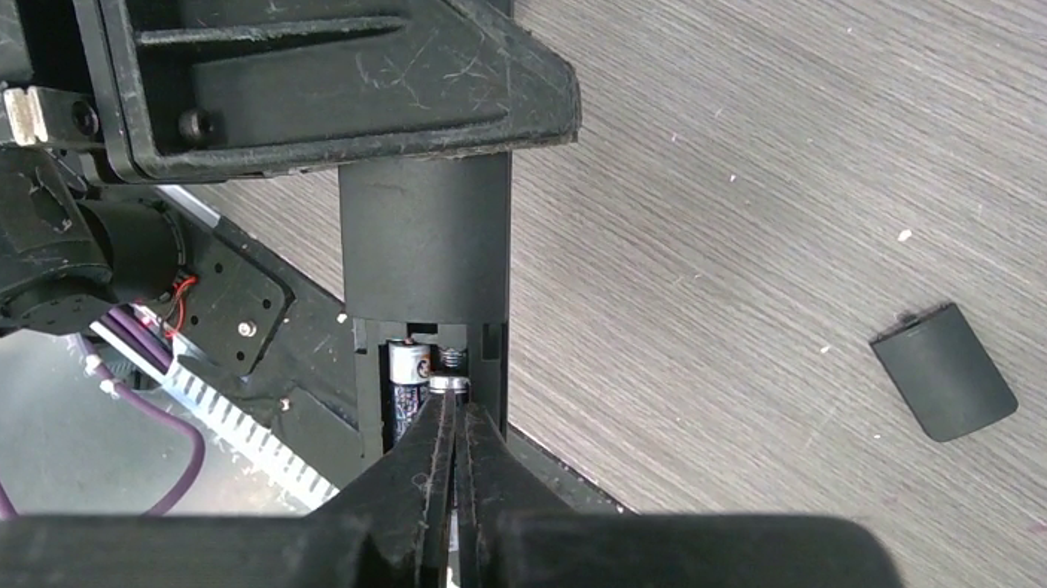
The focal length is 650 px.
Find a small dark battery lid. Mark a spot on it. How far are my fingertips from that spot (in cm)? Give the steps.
Where the fingertips would meet: at (453, 414), depth ≈ 14.9 cm
Small dark battery lid: at (934, 358), depth ≈ 29.3 cm
Ahead = object depth − fingertip depth = 29.3 − 14.9 = 14.4 cm
Right of the fingertips ≈ 21.8 cm
Down from the fingertips ≈ -0.9 cm
Distance = √(ahead² + right² + down²) = √(14.4² + 21.8² + (-0.9)²) = 26.1 cm
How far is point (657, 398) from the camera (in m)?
0.34
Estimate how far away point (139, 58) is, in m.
0.12
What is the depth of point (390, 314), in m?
0.15
